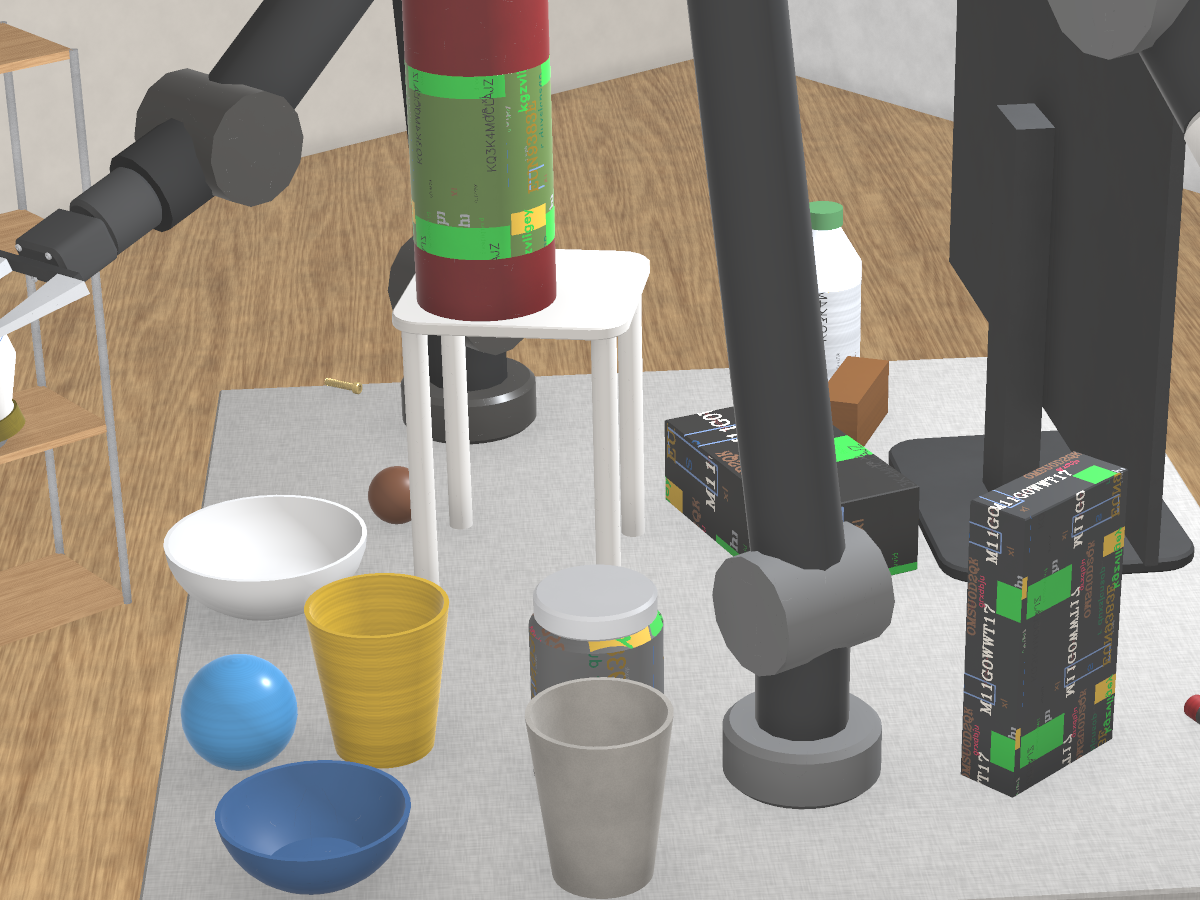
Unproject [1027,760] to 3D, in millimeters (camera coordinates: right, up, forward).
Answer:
(239, -174, 1564)

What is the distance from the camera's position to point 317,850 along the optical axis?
152.2 cm

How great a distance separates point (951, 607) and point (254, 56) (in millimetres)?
577

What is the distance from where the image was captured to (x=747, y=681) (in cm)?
169.8

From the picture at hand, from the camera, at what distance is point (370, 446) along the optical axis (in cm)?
204.0

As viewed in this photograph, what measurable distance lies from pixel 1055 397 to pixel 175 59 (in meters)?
3.553

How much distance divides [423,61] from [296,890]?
50.5cm

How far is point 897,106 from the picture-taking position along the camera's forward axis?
18.431ft

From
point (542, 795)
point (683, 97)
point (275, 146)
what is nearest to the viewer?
point (542, 795)

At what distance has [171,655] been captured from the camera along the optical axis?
3501 mm

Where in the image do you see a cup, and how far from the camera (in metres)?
[380, 670], 1.574 metres

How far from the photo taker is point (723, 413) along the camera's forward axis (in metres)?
1.926

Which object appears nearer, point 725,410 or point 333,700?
point 333,700

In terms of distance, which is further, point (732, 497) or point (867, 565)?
point (732, 497)

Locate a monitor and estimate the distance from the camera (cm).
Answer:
(1059, 274), 179.7 cm

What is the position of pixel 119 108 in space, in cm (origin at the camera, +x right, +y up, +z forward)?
(-87.6, 62.3, 509.6)

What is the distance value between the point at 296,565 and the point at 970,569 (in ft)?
1.664

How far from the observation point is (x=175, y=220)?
5.927 feet

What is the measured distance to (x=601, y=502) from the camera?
1.755 metres
